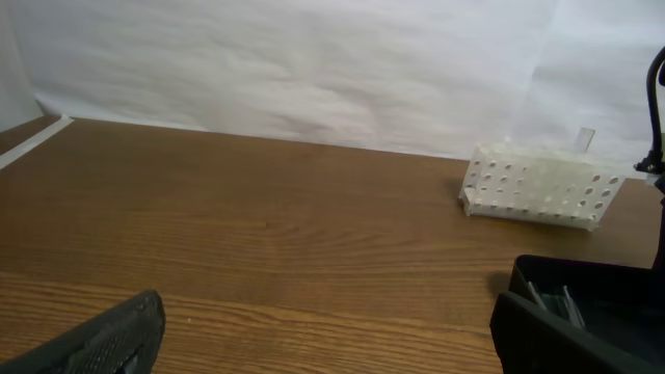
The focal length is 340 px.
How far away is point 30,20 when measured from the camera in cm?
56.6

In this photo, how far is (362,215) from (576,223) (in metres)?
0.301

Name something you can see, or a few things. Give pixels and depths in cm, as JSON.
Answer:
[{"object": "white backdrop", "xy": [313, 62], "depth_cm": 56.5}]

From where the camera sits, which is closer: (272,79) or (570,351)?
(570,351)

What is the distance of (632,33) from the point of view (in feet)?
1.684

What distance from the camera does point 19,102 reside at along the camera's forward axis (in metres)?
0.610

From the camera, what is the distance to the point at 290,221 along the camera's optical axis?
425 mm

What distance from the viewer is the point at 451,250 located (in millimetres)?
402

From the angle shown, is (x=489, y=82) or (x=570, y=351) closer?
(x=570, y=351)

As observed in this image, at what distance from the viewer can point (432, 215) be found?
46.4 cm

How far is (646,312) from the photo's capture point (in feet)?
1.104

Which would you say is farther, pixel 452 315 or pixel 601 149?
pixel 601 149

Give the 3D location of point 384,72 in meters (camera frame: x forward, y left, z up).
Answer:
(0.568, -0.101, 0.195)

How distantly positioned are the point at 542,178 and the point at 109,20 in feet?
2.328

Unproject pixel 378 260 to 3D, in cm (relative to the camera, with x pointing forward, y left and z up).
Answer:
(37.7, -6.0, -8.1)

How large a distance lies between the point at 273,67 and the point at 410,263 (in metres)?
0.395

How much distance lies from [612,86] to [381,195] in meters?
0.435

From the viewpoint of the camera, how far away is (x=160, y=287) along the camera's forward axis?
1.050ft
